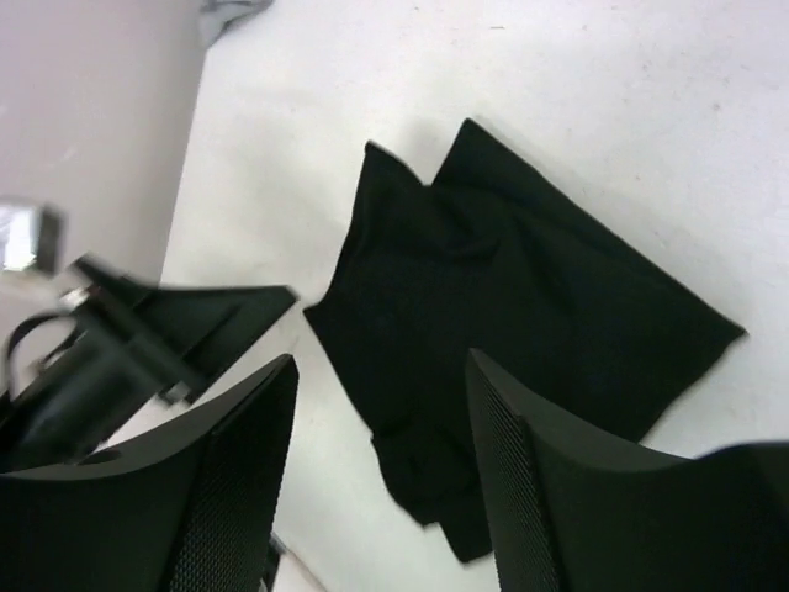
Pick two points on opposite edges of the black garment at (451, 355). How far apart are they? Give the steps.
Real size ≈ 19.6 cm
Edges: (374, 442), (581, 210)
Size in pixels = √((581 − 374)² + (442 − 210)²) = 311 px
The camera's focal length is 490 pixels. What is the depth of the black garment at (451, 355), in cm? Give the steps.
Distance = focal length × real size / size in pixels = 490 × 19.6 / 311 = 30.9 cm
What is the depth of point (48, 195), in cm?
54.5
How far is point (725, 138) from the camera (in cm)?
21.6
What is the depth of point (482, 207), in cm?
29.2
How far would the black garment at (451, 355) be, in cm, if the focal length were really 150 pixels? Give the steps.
Distance = focal length × real size / size in pixels = 150 × 19.6 / 311 = 9.5 cm
